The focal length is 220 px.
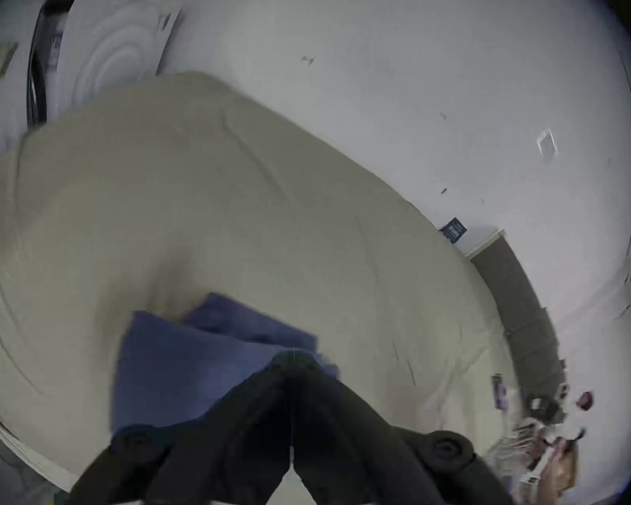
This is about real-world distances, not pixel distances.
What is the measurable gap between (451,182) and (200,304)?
129.4 cm

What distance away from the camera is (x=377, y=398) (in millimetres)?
312

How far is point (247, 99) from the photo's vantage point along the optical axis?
79.1cm

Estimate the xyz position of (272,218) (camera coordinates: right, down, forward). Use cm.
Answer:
(-7.9, -6.5, 41.1)

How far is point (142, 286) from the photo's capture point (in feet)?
0.689

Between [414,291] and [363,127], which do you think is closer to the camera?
[414,291]

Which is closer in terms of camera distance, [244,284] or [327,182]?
[244,284]

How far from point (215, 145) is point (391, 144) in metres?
0.831

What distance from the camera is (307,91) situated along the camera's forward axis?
0.811m

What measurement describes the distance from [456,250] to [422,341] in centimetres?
110.1

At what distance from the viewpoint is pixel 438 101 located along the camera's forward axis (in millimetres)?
782

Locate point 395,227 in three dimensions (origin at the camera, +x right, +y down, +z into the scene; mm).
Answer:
(297, -92, 801)

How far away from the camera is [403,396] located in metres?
0.347

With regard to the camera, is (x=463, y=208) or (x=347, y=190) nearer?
(x=347, y=190)

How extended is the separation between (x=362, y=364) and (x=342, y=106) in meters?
0.973

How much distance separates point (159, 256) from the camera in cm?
24.3

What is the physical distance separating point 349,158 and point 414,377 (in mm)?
952

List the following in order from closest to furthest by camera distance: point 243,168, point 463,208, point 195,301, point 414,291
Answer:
point 195,301 < point 243,168 < point 414,291 < point 463,208

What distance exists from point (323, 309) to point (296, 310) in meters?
0.051

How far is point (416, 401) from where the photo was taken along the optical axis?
357mm

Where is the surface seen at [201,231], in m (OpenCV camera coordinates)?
(-0.167, -0.031, 0.301)

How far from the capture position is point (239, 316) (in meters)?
0.264

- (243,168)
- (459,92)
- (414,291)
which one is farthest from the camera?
(459,92)
